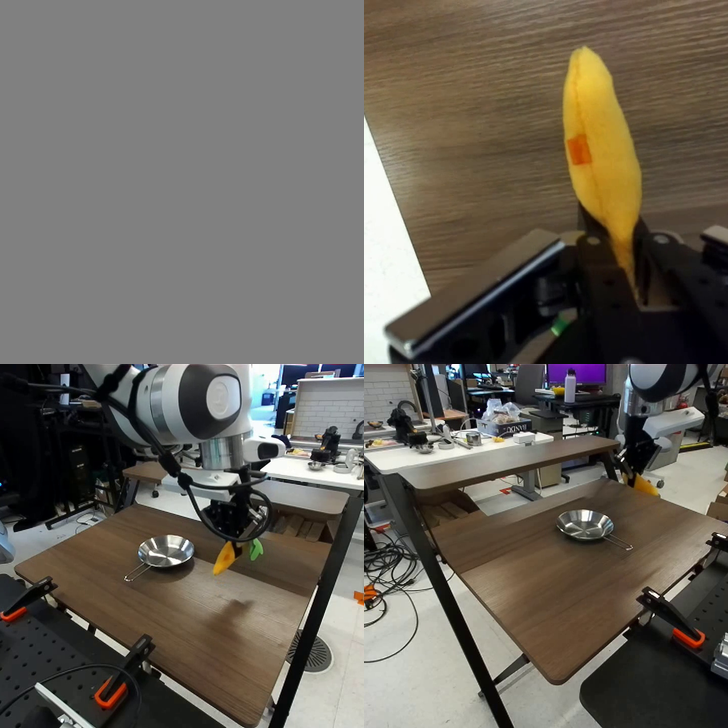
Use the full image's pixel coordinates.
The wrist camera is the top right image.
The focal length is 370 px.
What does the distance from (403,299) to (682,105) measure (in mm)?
1277

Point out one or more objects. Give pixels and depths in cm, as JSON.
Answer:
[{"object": "carrot", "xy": [602, 146], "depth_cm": 14.7}]

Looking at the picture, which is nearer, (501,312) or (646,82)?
(501,312)

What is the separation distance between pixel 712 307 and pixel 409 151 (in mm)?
225

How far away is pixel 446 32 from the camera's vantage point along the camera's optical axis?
0.737 ft

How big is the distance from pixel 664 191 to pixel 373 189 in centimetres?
104.5

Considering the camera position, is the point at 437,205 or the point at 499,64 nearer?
the point at 499,64

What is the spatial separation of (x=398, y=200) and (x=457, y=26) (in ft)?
0.434

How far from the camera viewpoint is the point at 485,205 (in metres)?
0.267

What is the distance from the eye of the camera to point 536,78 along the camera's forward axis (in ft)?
0.748

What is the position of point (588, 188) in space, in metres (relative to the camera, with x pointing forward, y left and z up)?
(0.150, -0.017, -0.003)

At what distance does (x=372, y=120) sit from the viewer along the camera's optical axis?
0.833 feet

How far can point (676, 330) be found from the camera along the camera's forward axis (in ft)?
0.285

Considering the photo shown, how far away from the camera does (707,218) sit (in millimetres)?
246

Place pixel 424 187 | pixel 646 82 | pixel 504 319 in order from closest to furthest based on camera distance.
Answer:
1. pixel 504 319
2. pixel 646 82
3. pixel 424 187

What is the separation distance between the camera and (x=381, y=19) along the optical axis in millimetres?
227

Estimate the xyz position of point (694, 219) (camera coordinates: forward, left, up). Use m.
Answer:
(0.248, -0.100, -0.025)

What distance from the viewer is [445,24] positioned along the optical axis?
22.3cm
